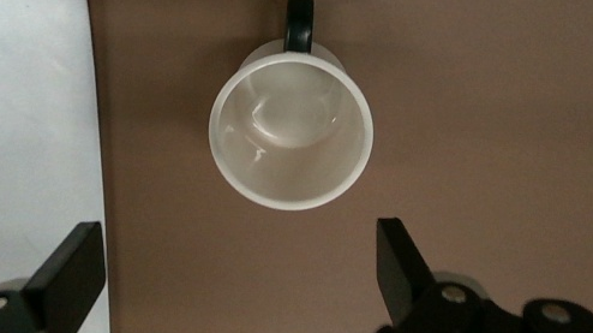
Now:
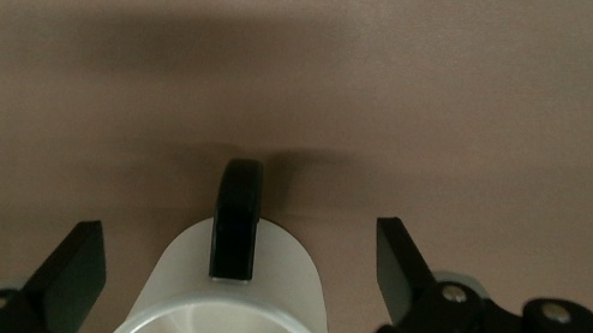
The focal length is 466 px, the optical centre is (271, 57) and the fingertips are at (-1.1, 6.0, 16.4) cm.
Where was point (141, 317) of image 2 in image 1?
[235, 79]
